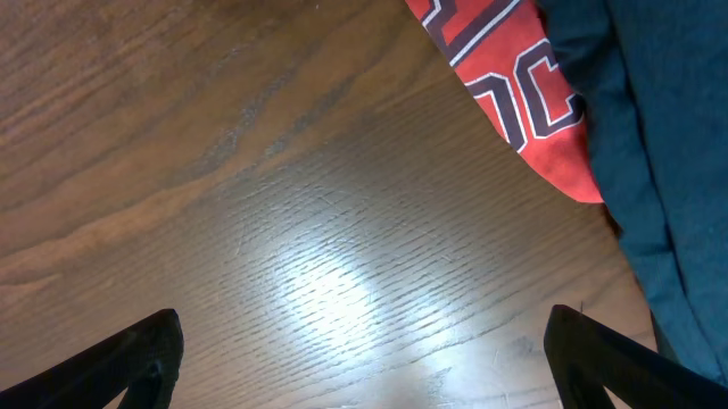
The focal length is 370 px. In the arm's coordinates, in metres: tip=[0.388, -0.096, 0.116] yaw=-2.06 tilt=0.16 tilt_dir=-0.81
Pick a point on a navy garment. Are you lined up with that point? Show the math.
Navy garment: at (640, 50)
Spot straight below the gripper: (351, 202)
Error right in the image ≈ 0.124 m
Error up in the image ≈ 0.081 m
Image right, in the arm's axes = (cos(yaw), sin(yaw)) = (cos(-2.06), sin(-2.06)) = (-0.470, -0.883)
Image up, in the arm's axes = (-sin(yaw), cos(yaw)) = (0.883, -0.470)
Move = error right · image right + error up · image up = 0.124 · (-0.470, -0.883) + 0.081 · (0.883, -0.470) = (0.013, -0.148) m
Target = tip + move = (0.388, -0.096) + (0.013, -0.148) = (0.401, -0.244) m
Distance to move = √(0.013² + (-0.148)²) = 0.149 m
Lined up (within 0.02 m)? 0.149 ≥ 0.02, so no
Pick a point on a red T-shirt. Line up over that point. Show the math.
Red T-shirt: at (486, 32)
Spot straight below the gripper: (351, 202)
Error right in the image ≈ 0.066 m
Error up in the image ≈ 0.091 m
Image right, in the arm's axes = (cos(yaw), sin(yaw)) = (cos(-2.06), sin(-2.06)) = (-0.470, -0.883)
Image up, in the arm's axes = (-sin(yaw), cos(yaw)) = (0.883, -0.470)
Move = error right · image right + error up · image up = 0.066 · (-0.470, -0.883) + 0.091 · (0.883, -0.470) = (0.049, -0.101) m
Target = tip + move = (0.388, -0.096) + (0.049, -0.101) = (0.437, -0.197) m
Distance to move = √(0.049² + (-0.101)²) = 0.112 m
Lined up to begin with (within 0.02 m)? 0.112 ≥ 0.02, so no
